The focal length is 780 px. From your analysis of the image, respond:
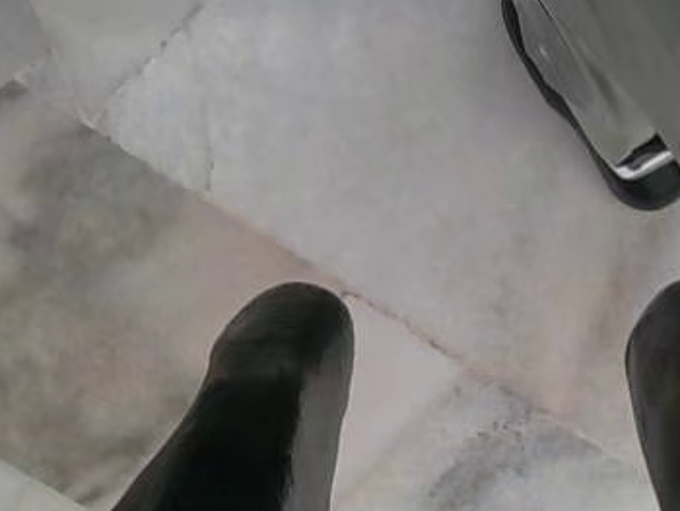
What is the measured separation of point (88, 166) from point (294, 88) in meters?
0.162

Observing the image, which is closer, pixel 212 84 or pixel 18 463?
pixel 212 84

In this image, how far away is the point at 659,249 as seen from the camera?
538 mm

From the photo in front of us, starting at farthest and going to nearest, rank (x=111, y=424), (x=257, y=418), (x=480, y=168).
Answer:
(x=111, y=424), (x=480, y=168), (x=257, y=418)

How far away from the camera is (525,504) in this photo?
603 mm

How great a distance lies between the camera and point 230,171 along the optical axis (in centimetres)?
57.7

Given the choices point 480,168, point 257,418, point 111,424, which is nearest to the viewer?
point 257,418

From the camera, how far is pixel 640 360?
0.307 ft

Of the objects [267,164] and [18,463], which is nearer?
[267,164]

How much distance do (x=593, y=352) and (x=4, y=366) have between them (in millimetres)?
460

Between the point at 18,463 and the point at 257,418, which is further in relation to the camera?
the point at 18,463

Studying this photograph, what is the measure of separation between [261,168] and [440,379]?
20.5cm

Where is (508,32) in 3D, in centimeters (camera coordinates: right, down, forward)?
(11.2, -14.8, 51.8)

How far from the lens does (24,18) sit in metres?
0.571

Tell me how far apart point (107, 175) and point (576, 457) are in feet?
1.347

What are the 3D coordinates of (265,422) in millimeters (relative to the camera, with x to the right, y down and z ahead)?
(-7, 15, 72)

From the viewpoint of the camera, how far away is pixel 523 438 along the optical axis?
589mm

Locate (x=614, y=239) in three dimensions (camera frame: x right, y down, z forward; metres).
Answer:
(0.197, -0.011, 0.542)

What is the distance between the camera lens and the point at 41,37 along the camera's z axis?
0.573 meters

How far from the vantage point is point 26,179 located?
603 millimetres

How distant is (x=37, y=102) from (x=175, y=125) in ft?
0.326

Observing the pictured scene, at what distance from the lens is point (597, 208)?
0.539m

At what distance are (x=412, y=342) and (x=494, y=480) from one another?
13.2 cm
